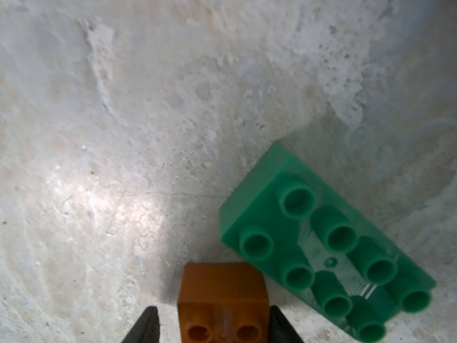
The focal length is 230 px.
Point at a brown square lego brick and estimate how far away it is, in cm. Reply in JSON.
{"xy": [222, 299], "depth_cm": 7.7}
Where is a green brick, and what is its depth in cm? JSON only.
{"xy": [297, 231], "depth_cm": 6.7}
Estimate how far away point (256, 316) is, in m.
0.078
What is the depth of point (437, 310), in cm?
10.3
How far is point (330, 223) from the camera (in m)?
0.062
